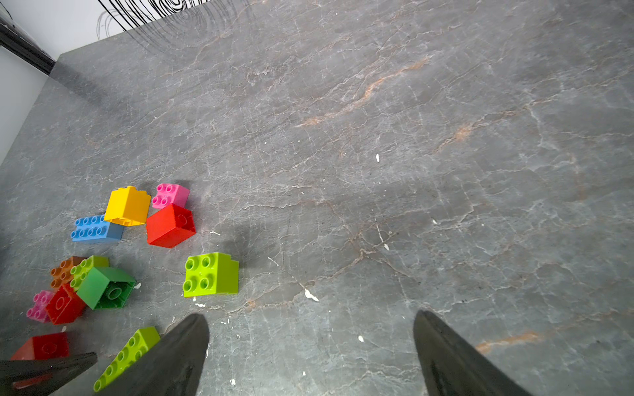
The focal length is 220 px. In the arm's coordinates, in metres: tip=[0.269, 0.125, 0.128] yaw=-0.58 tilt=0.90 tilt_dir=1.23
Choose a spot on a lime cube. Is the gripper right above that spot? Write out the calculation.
Lime cube: at (210, 274)
Going straight down, the gripper lands at: (350, 310)
Offset right in the image ~ -0.109 m
Offset up in the image ~ 0.027 m
Image right, in the arm's axes = (cos(yaw), sin(yaw)) = (cos(-0.58), sin(-0.58)) = (0.836, -0.548)
Image up, in the arm's axes = (-sin(yaw), cos(yaw)) = (0.548, 0.836)
Move = offset right * image right + offset up * image up = -0.109 * (0.836, -0.548) + 0.027 * (0.548, 0.836) = (-0.076, 0.082) m
Goal = tip + move = (0.269, 0.125) + (-0.076, 0.082) = (0.193, 0.207) m
Length of the move = sqrt((-0.076)**2 + 0.082**2) = 0.112 m
Lined up (within 0.02 m)? 0.112 >= 0.02, so no
